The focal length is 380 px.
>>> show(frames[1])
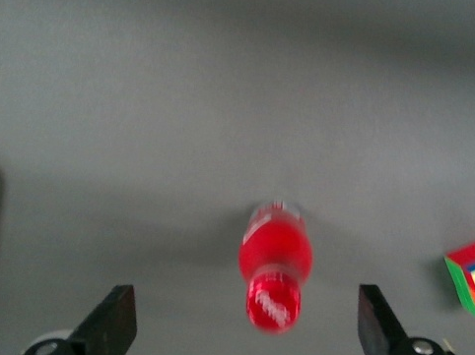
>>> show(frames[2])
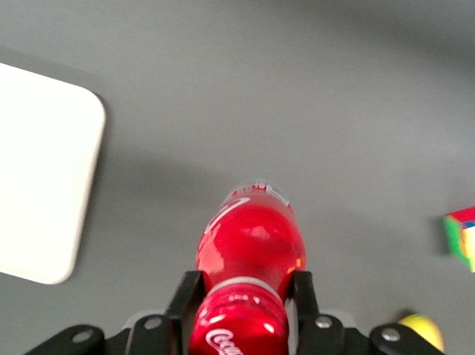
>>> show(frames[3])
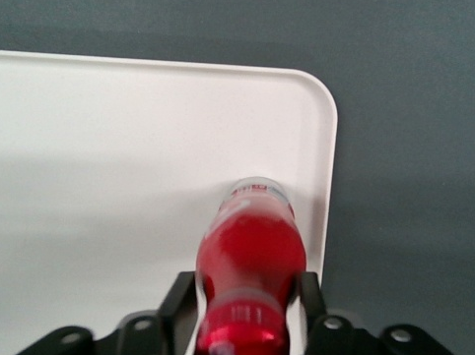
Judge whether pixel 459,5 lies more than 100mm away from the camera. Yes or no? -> Yes
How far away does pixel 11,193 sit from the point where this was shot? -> It's 302mm away.
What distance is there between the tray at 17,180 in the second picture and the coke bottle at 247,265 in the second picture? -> Around 464mm, point to point.
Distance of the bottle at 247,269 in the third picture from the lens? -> 150mm from the camera.
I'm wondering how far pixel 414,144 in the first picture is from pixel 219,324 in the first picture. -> Approximately 266mm.
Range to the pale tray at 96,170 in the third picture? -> Maybe 294mm.
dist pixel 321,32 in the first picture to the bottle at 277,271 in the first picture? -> Straight line: 249mm.
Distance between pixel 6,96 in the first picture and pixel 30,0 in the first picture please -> They're about 97mm apart.
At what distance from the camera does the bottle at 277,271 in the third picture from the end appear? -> About 215mm from the camera.
